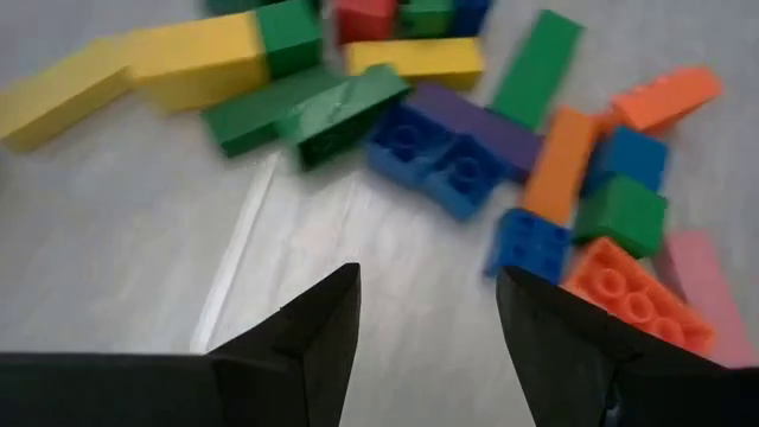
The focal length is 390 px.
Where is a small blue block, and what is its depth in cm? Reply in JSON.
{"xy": [530, 242], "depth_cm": 18.4}
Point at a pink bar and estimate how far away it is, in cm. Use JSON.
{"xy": [709, 286], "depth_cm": 19.1}
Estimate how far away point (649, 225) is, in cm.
18.1
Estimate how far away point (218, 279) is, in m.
0.182
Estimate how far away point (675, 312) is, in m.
0.177
